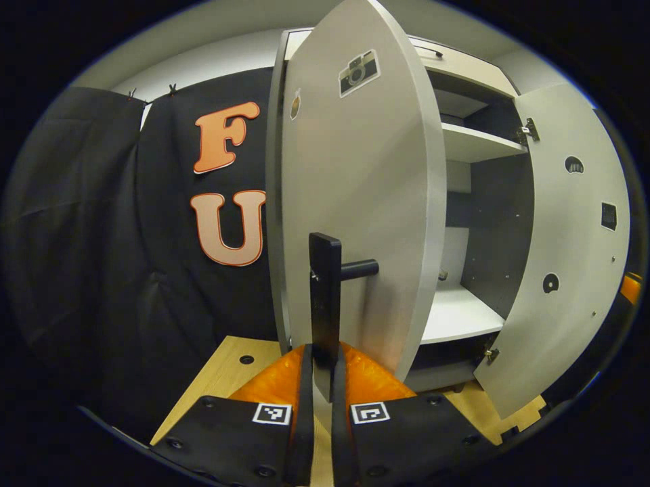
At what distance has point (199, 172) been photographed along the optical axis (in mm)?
509

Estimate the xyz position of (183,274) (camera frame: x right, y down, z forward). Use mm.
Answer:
(-453, 111, 580)

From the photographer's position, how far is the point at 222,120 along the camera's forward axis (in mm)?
470

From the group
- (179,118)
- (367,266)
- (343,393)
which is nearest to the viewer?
(343,393)

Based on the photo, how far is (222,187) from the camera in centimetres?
52.5

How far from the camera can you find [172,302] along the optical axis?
1.900ft

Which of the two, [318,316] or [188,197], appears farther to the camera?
[188,197]

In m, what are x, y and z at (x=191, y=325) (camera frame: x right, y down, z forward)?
(-0.470, 0.330, 0.607)

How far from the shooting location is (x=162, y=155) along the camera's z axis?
484mm

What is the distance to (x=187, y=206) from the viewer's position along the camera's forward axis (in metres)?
0.535

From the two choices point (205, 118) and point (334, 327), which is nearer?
point (334, 327)

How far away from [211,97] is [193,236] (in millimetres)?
501

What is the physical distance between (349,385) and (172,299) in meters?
0.742

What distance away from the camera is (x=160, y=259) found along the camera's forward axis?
0.548 meters

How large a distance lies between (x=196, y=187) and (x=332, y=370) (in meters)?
0.627

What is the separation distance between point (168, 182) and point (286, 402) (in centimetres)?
70.4

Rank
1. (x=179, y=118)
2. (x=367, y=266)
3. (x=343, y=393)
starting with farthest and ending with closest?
1. (x=179, y=118)
2. (x=367, y=266)
3. (x=343, y=393)

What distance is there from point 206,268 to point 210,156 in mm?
373

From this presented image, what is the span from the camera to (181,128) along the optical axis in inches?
18.62

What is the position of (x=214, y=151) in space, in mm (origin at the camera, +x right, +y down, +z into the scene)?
(-304, -292, 497)

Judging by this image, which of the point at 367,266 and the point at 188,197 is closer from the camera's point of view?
the point at 367,266

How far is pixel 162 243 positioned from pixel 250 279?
324mm

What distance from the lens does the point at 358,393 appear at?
2.75 inches
